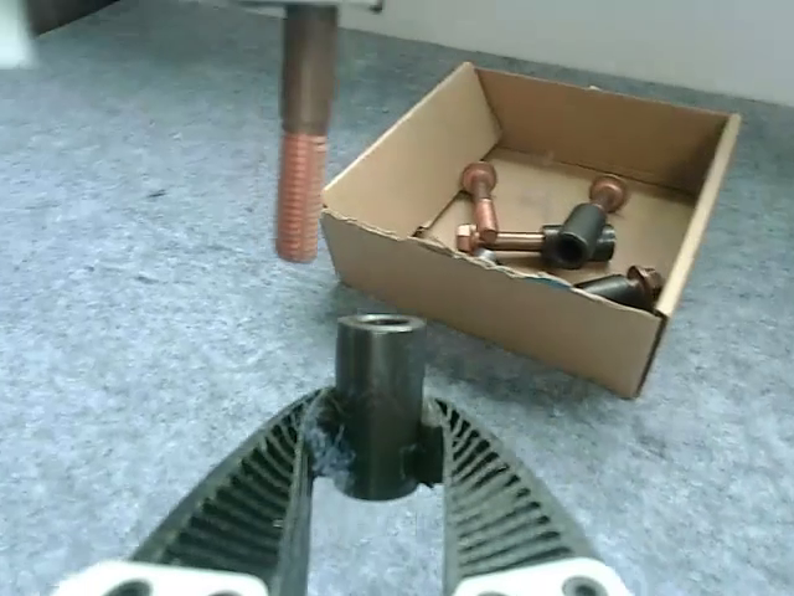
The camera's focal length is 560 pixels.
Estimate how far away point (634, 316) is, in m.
0.20
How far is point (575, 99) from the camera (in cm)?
31.4
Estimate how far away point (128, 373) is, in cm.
25.5
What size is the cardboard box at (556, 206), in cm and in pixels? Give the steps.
Physical size: about 15.4 cm
Edges: (380, 138), (693, 260)
Size in pixels = sqrt((693 - 380)^2 + (260 - 138)^2) = 336 px
